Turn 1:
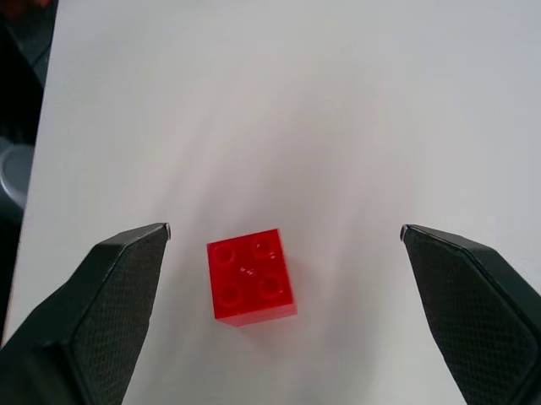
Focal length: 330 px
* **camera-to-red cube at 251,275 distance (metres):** 0.129
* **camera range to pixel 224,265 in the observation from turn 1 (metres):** 0.131
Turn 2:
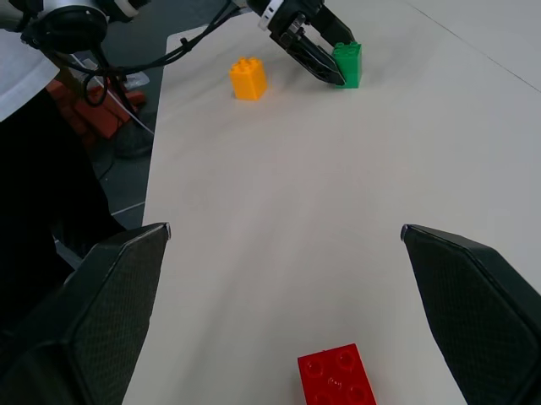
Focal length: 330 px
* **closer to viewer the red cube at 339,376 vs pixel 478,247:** pixel 478,247
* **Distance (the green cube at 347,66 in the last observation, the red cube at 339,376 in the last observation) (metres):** 0.312
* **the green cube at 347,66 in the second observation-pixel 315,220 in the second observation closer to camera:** pixel 315,220 in the second observation
